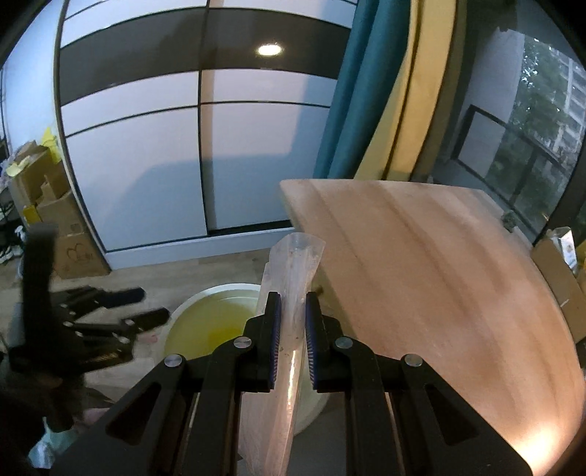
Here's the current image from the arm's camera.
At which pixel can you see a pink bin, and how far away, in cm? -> Not in the image
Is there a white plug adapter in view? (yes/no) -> No
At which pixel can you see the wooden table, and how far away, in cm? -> (439,275), 19.4 cm
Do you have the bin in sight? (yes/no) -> Yes
